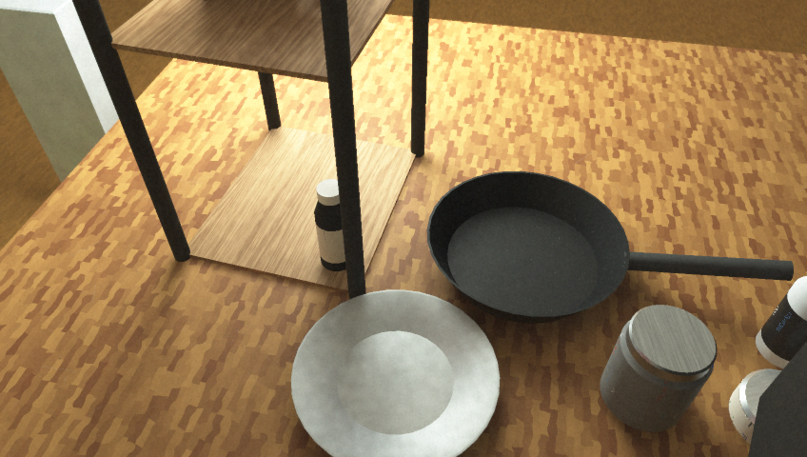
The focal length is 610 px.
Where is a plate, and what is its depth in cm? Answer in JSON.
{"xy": [395, 378], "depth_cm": 63.8}
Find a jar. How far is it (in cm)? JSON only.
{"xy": [658, 367], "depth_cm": 53.1}
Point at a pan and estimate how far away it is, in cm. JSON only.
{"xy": [549, 248], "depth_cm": 76.9}
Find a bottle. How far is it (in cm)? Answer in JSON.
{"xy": [329, 226], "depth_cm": 68.3}
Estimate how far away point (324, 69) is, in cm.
52.2
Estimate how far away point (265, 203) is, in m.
0.824
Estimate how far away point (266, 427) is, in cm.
60.3
